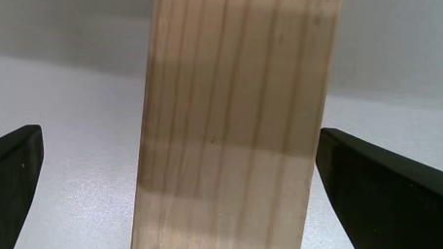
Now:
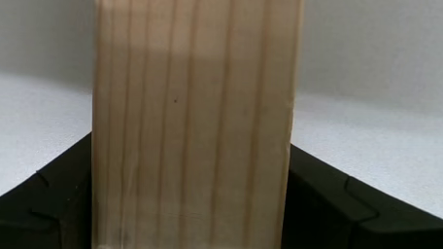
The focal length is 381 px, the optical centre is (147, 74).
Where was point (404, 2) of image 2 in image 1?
[349, 36]
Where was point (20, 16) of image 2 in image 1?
[5, 67]
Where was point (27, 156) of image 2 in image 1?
hidden
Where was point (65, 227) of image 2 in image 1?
on the gripper
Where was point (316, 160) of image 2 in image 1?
on the gripper
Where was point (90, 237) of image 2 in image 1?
on the gripper
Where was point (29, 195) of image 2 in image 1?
on the gripper
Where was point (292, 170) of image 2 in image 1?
on the gripper
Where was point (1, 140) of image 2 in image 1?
out of view
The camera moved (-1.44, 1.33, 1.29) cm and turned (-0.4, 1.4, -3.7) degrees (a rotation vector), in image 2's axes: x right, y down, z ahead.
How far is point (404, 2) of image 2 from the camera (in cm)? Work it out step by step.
In image 1: (349, 36)
Lens distortion: small
With the camera's turn undone = (349, 36) rotated by (0.4, -1.4, 3.7) degrees = (339, 46)
Shift in x = 339 − 404 = -65 px
Pixels from centre = 339 − 147 = 192 px
Depth = (focal length × move right − pixels from centre × move ahead) ÷ shift = (381 × (-1.44) − 192 × 1.29) ÷ (-65) = (-548.64 − 247.68) ÷ (-65) = -796.32 ÷ (-65) = 12.3 cm
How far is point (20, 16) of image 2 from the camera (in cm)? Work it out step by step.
In image 1: (5, 67)
Lens distortion: small
With the camera's turn undone = (5, 67) rotated by (0.4, -1.4, 3.7) degrees = (-5, 55)
Shift in y = 55 − 16 = 39 px
Pixels from centre = 55 − 74 = -19 px
Depth = (focal length × move down − pixels from centre × move ahead) ÷ shift = (381 × 1.33 − (-19) × 1.29) ÷ 39 = (506.73 − (-24.51)) ÷ 39 = 531.24 ÷ 39 = 13.6 cm
